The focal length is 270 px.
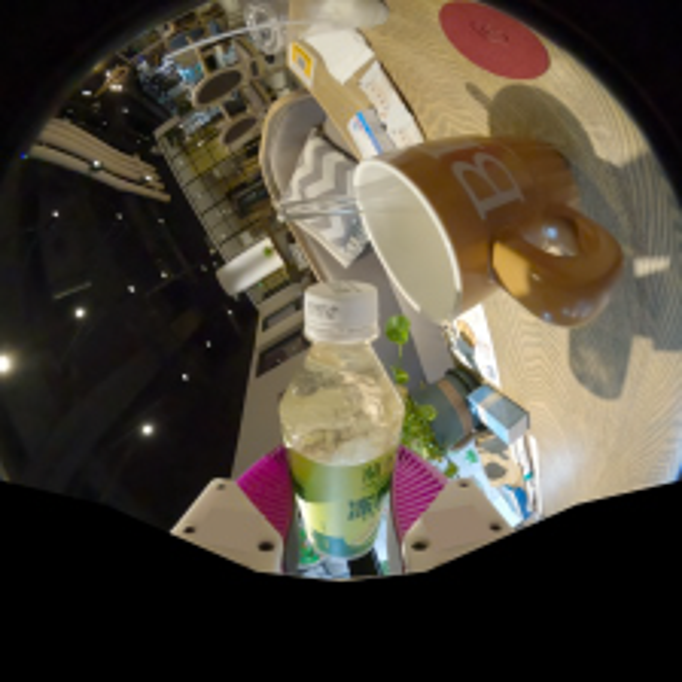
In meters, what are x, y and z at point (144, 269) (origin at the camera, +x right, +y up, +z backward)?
(-3.127, 1.107, -3.207)

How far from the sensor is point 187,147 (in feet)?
13.705

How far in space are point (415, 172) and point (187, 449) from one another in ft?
10.366

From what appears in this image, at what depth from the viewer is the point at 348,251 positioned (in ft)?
3.902

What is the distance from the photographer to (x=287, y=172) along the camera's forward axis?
1.048m

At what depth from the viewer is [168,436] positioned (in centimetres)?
225.9

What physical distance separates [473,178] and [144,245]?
194.99 inches

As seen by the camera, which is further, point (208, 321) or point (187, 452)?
point (208, 321)

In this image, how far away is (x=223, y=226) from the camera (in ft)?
17.146

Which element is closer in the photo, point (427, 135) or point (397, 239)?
point (397, 239)

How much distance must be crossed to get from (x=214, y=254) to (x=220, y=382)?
10.075ft

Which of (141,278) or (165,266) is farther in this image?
(165,266)

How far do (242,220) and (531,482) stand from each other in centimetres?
628.6

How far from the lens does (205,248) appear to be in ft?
16.517

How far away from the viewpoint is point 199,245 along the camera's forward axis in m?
4.959

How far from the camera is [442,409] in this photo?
429mm

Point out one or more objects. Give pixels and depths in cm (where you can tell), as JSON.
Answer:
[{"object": "brown mug", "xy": [479, 220], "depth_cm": 7.7}, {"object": "light wooden table", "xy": [598, 366]}, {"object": "red disc", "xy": [488, 35]}, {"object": "clear plastic bottle", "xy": [342, 412]}, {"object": "small green plant", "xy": [403, 336], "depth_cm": 44.0}, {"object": "blue-and-white box", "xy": [366, 135], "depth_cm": 25.5}]

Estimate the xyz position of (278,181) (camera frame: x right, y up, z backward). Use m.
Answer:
(-0.308, 0.762, -1.089)
